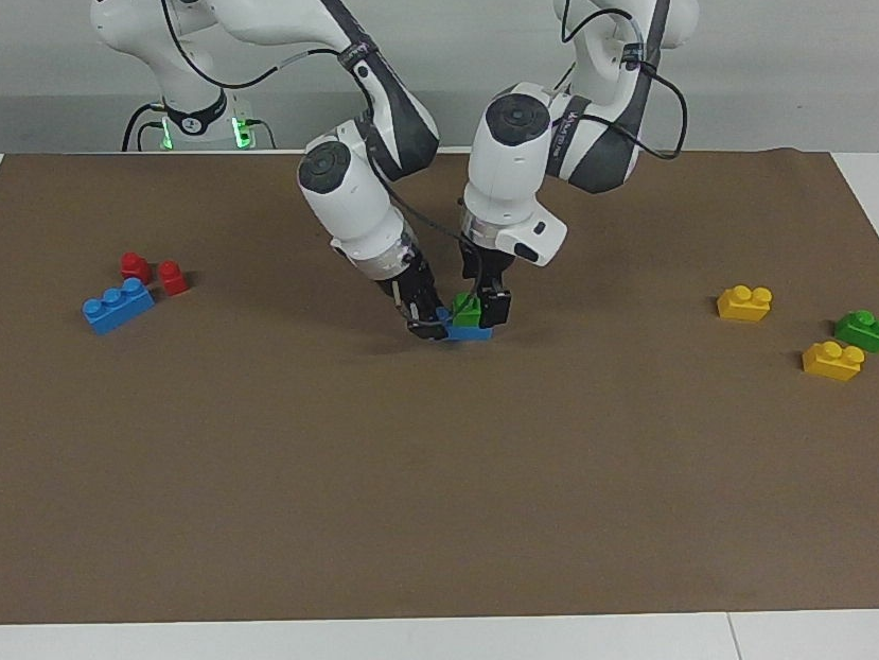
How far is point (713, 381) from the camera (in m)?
0.97
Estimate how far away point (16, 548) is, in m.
0.82
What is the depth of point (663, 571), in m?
0.81
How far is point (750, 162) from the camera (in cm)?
124.4
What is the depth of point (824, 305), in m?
1.06
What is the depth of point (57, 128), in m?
1.95
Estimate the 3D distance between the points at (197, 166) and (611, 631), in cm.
99.2
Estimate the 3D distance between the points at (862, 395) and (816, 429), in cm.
10.6
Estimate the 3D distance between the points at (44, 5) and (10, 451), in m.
1.24
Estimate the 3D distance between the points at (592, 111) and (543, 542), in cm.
54.1
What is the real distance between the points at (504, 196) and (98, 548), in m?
0.67
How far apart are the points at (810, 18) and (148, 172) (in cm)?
175.8
